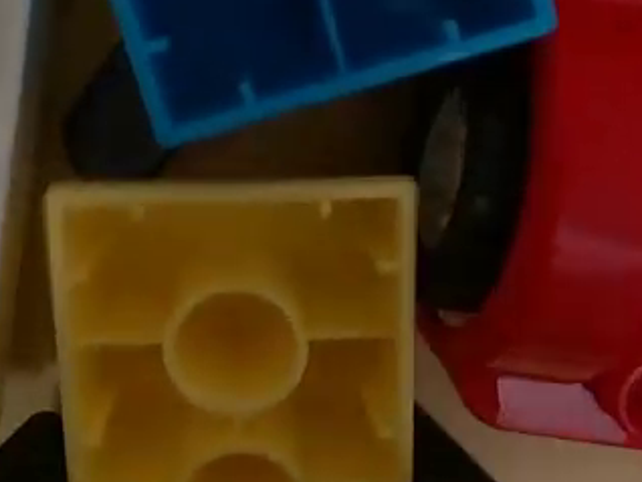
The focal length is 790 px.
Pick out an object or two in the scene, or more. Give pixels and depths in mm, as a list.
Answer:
- yellow block (239, 390): 71 mm

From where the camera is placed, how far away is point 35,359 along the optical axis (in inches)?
3.89

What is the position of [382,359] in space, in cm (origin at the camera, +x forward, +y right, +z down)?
(7.4, 0.5, 1.1)

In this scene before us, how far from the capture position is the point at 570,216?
0.068m

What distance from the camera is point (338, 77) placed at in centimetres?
6.4

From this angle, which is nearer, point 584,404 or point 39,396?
point 584,404

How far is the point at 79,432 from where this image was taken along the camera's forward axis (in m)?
0.073

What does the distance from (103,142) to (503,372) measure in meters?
0.047

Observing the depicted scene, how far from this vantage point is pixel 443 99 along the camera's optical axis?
8.3 cm

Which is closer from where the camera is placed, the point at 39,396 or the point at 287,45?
the point at 287,45

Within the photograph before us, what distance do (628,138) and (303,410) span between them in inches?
1.47

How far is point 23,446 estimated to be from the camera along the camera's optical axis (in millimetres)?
79

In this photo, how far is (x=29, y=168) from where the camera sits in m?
0.087

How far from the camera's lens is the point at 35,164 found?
90mm

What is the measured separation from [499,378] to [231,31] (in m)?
0.041

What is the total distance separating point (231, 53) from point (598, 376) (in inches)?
1.77

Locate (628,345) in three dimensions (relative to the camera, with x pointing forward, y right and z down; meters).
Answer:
(0.072, 0.026, 0.009)
